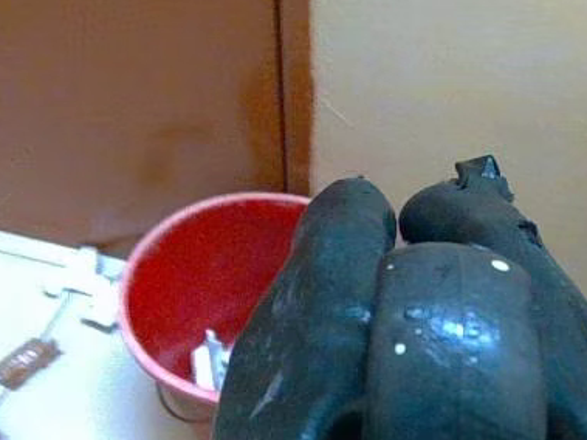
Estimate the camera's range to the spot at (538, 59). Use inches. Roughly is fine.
22 inches.
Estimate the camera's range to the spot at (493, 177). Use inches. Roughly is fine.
4 inches.
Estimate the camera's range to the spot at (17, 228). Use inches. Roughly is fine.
42 inches.
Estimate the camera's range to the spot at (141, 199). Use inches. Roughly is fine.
36 inches.
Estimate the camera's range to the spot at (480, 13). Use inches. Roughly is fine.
22 inches.
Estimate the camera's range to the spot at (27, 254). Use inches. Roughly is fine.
42 inches.
